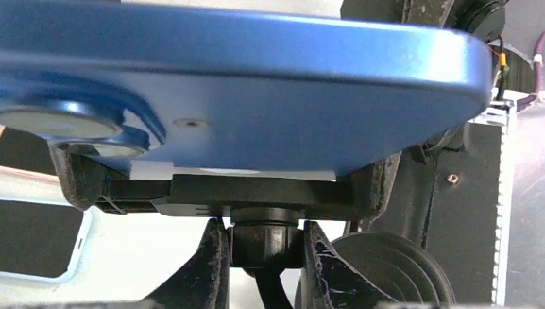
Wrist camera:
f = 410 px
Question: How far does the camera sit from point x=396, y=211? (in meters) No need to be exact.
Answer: 0.37 meters

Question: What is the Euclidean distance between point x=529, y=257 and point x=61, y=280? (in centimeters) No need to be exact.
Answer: 42 centimeters

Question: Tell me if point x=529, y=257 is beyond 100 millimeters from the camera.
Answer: Yep

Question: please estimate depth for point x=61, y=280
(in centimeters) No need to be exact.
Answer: 37 centimeters

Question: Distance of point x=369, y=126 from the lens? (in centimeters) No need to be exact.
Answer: 6 centimeters

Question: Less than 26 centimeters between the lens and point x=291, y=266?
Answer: Yep

